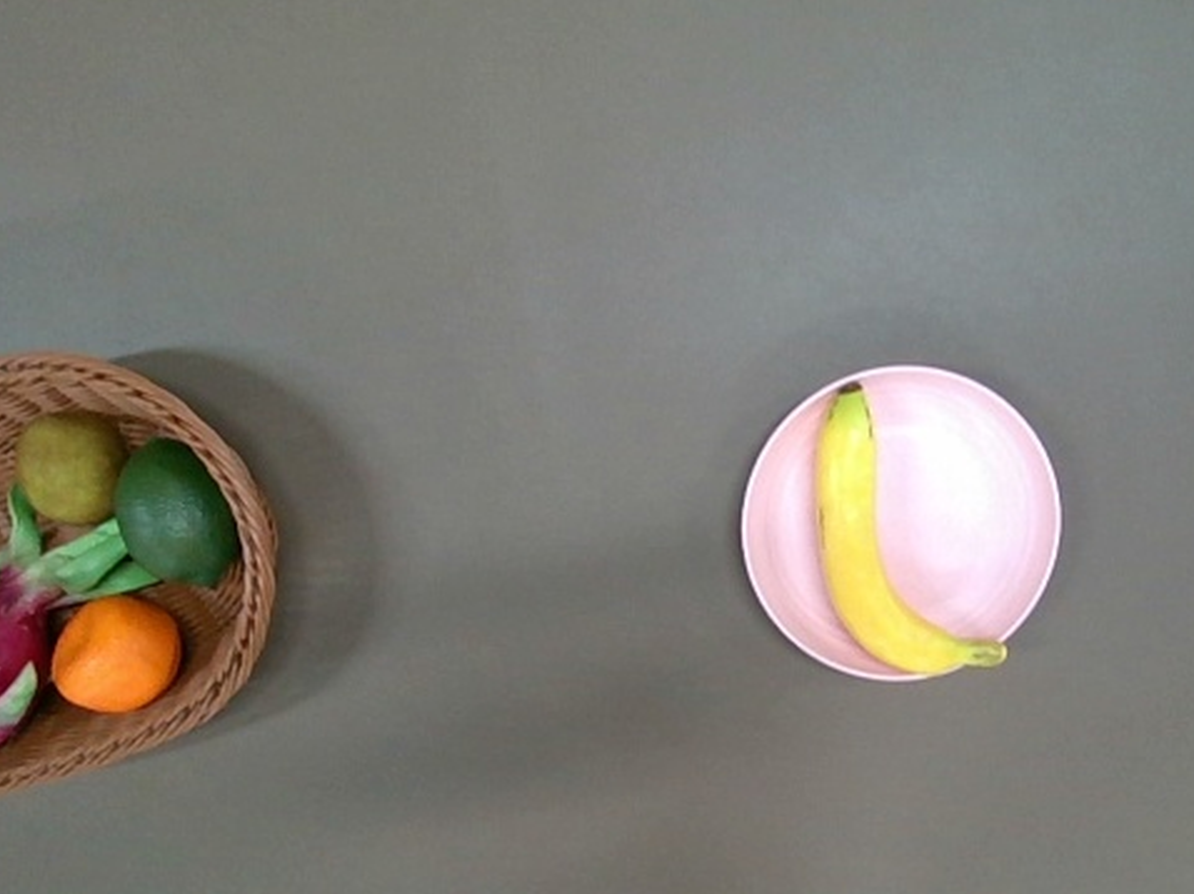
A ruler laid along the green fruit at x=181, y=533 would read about 8.8cm.
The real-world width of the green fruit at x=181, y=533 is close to 5.8cm.
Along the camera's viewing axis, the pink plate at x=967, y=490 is 61.5cm out.
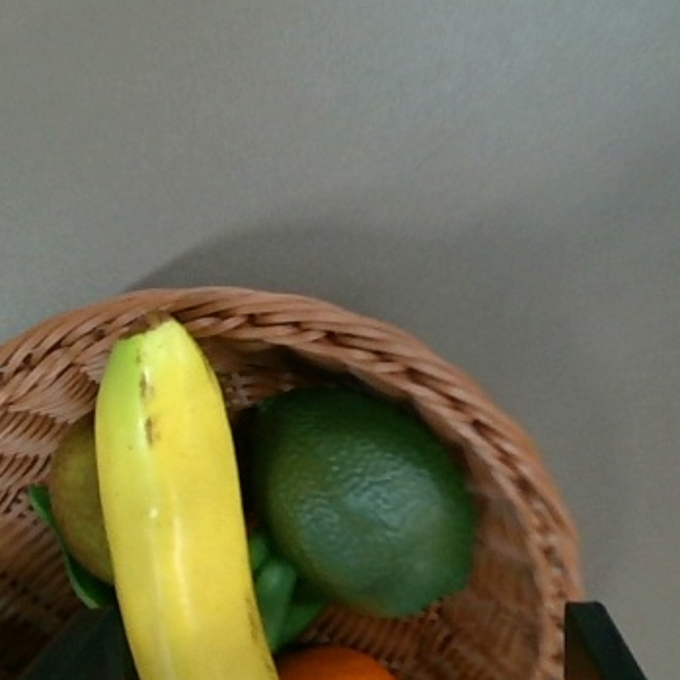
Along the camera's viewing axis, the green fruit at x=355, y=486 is 23.1cm out.
